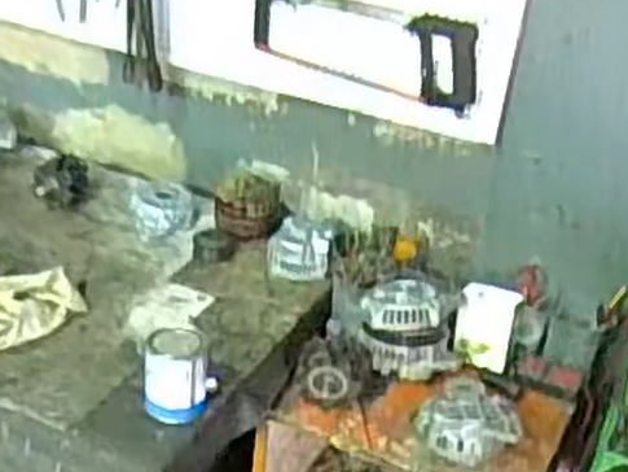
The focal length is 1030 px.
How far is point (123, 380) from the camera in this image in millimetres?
1481

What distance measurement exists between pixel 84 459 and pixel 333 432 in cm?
38.2

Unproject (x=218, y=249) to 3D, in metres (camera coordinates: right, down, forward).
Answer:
(-0.169, 0.024, 1.806)

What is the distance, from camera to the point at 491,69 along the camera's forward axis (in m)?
1.663

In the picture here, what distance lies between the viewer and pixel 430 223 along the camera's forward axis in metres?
1.840

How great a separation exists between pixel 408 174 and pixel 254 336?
439 mm

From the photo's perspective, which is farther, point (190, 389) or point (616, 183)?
point (616, 183)

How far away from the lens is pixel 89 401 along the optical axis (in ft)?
4.608

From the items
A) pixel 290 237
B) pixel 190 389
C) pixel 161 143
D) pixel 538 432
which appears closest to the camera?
pixel 190 389

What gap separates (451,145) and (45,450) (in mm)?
838

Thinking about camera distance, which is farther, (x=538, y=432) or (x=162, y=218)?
(x=162, y=218)

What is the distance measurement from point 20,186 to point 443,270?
805 millimetres

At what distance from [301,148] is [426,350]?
49.0 centimetres

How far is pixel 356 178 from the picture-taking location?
187.3 centimetres

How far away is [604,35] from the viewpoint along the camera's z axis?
1.601 meters

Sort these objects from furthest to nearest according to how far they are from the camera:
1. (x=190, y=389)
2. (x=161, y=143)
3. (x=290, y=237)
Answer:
(x=161, y=143) → (x=290, y=237) → (x=190, y=389)

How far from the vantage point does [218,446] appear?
143.9 cm

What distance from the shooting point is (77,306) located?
160.1cm

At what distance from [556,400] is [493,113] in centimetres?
47.3

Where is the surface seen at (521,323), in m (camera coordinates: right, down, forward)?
(0.357, 0.151, 1.759)

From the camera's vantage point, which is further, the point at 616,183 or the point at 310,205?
the point at 310,205

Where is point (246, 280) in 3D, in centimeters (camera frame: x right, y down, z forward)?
(-11.5, 7.6, 174.7)

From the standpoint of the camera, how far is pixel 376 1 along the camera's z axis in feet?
5.464
